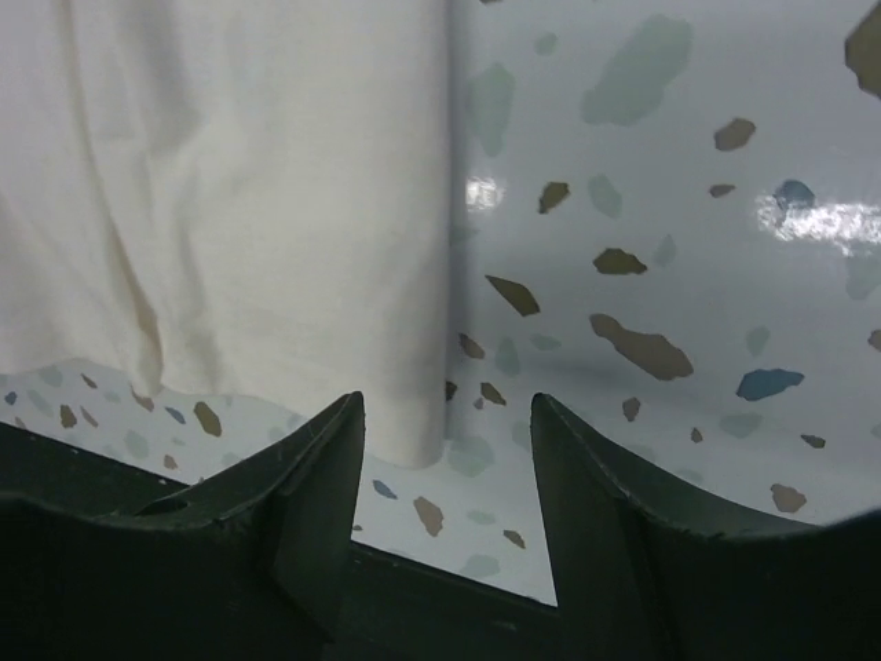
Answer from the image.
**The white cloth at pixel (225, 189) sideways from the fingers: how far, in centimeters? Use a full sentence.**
Lining my fingers up with the white cloth at pixel (225, 189) takes a sideways move of 7.5 centimeters to the left.

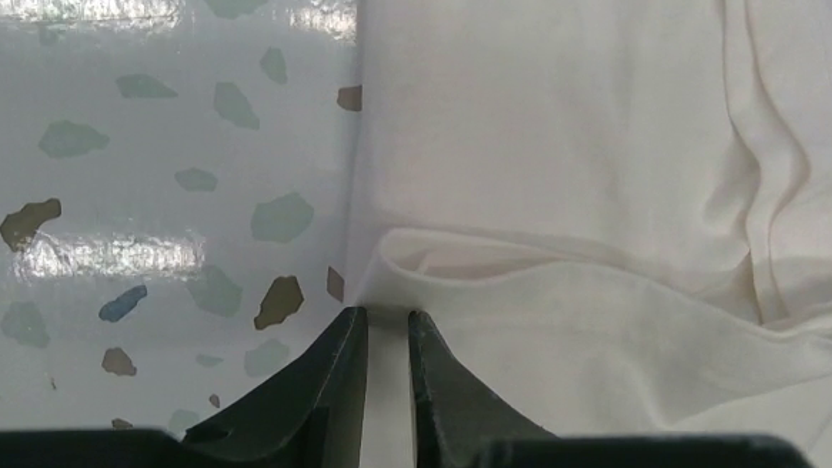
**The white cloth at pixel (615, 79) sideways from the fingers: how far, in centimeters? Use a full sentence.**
Lining my fingers up with the white cloth at pixel (615, 79) takes a sideways move of 7.1 centimeters to the right.

